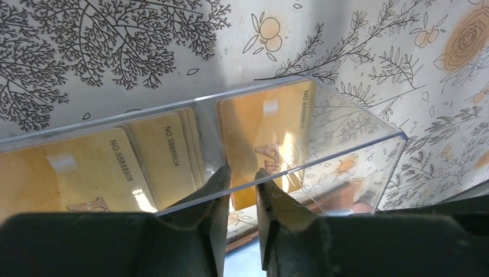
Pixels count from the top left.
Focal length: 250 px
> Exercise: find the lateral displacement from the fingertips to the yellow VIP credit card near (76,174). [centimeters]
7.7 centimeters left
